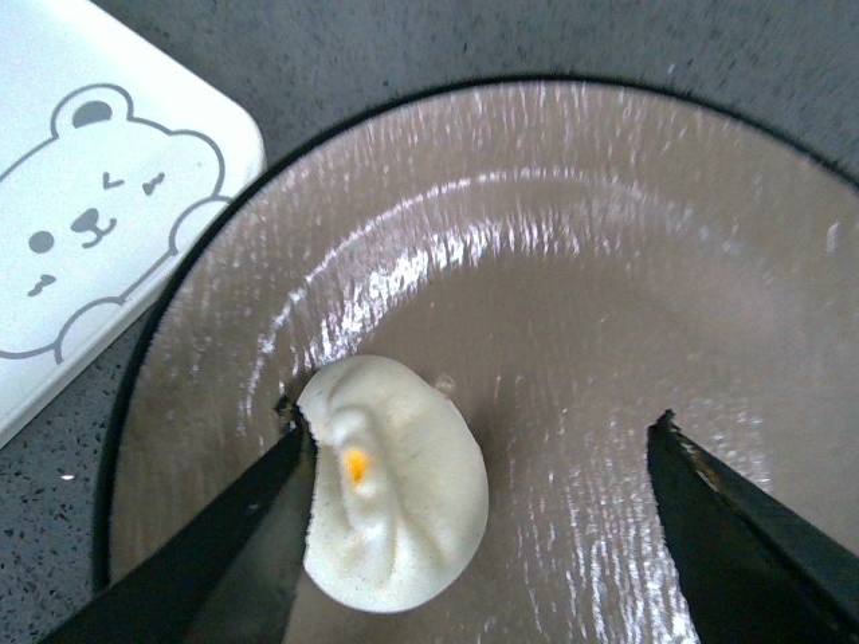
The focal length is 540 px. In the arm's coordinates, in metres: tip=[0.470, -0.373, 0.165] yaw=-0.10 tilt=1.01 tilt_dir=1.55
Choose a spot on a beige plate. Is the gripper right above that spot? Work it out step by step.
Beige plate: pixel (607, 255)
Spot straight below the gripper: (477, 473)
Offset right in the image ≈ 0.040 m
Offset up in the image ≈ 0.067 m
Image right, in the arm's axes = (cos(yaw), sin(yaw)) = (cos(-0.10), sin(-0.10)) = (0.995, -0.100)
Image up, in the arm's axes = (-sin(yaw), cos(yaw)) = (0.100, 0.995)
Move = offset right × image right + offset up × image up = 0.040 × (0.995, -0.100) + 0.067 × (0.100, 0.995) = (0.046, 0.063) m
New position = tip + move = (0.470, -0.373) + (0.046, 0.063) = (0.516, -0.310) m
Distance to move = √(0.046² + 0.063²) = 0.078 m
Lined up (within 0.02 m)? 0.078 ≥ 0.02, so no
